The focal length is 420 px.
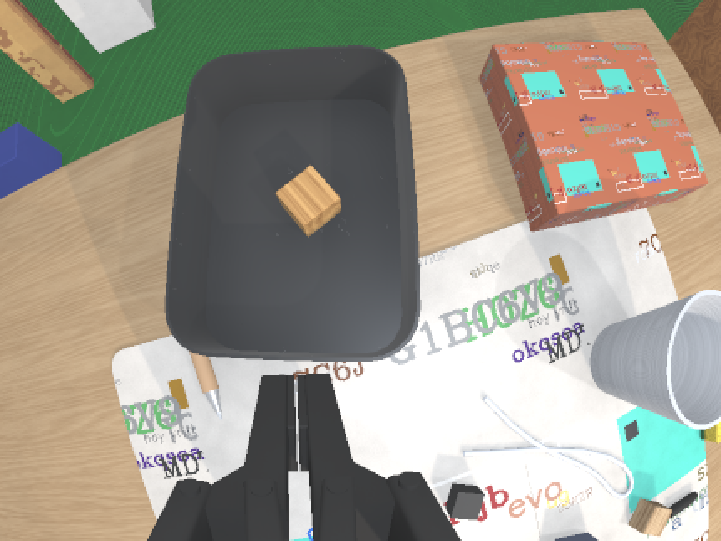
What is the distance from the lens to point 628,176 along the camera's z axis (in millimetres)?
273

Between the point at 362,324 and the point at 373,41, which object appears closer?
the point at 362,324

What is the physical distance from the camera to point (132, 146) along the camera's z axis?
32.6 cm

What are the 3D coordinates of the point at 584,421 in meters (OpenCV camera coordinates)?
(0.183, 0.120, 0.293)

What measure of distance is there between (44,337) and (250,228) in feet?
0.711

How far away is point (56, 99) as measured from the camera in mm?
1300

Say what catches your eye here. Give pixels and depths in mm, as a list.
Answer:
- block (310,200): 281 mm
- cube (464,501): 263 mm
- box (589,129): 278 mm
- cup (695,359): 240 mm
- bin (256,245): 307 mm

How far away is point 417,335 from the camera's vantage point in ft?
0.991

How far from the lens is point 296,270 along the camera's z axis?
12.01 inches

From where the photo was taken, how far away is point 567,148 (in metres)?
0.275

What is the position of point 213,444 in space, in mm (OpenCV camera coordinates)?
(-107, 133, 285)

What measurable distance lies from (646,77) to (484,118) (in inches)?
6.43

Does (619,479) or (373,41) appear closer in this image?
(619,479)

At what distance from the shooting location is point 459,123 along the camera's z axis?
33.4 centimetres

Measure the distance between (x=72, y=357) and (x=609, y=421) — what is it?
17.81 inches

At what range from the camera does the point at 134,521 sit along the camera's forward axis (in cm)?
27.3

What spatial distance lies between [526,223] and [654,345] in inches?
5.62
